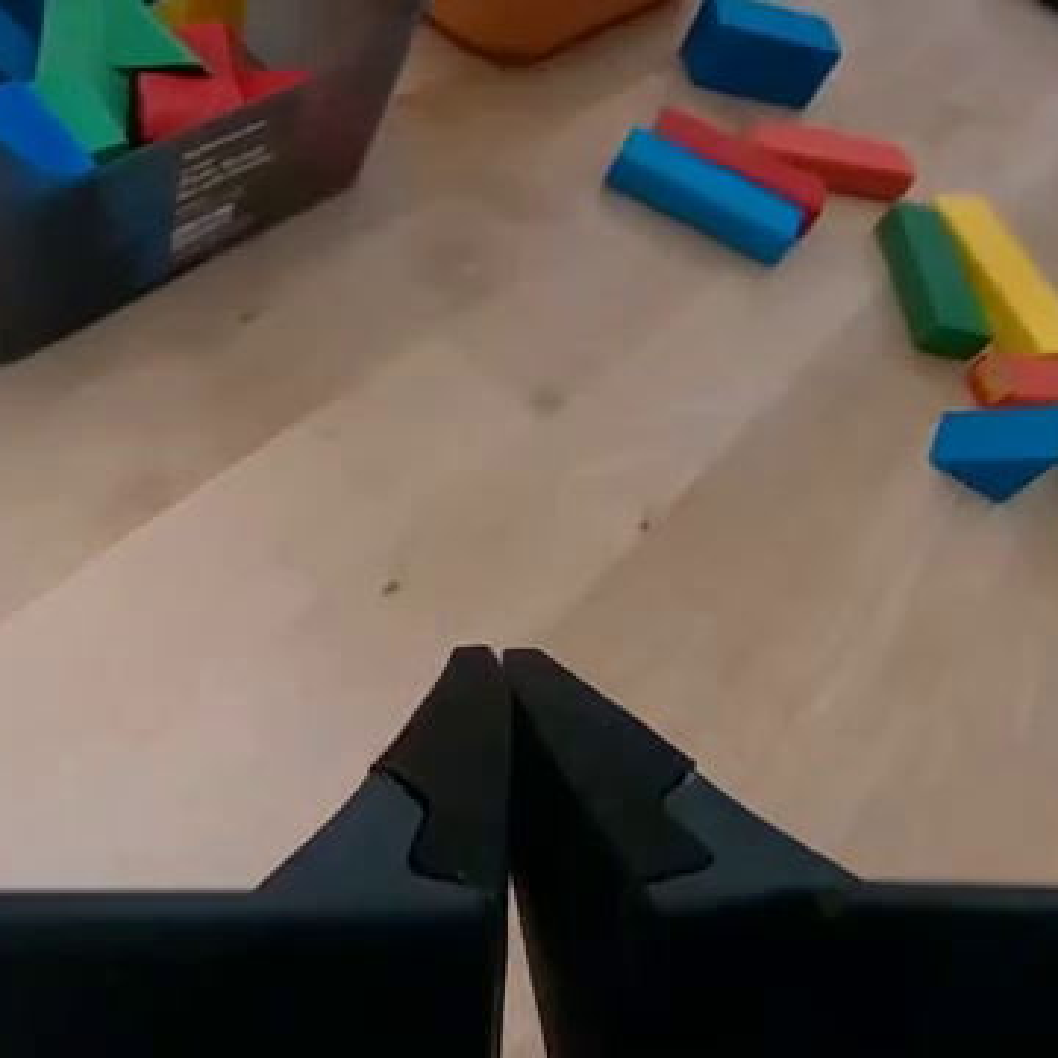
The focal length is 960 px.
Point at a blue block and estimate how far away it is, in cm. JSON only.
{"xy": [665, 177], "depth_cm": 36.9}
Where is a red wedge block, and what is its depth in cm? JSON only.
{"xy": [724, 148], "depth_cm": 38.8}
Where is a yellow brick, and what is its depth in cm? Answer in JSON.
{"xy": [1038, 327], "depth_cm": 36.6}
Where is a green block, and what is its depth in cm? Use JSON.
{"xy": [933, 289], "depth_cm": 36.7}
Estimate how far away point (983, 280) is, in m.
0.382
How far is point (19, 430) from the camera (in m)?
0.260
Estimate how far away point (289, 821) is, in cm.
22.2
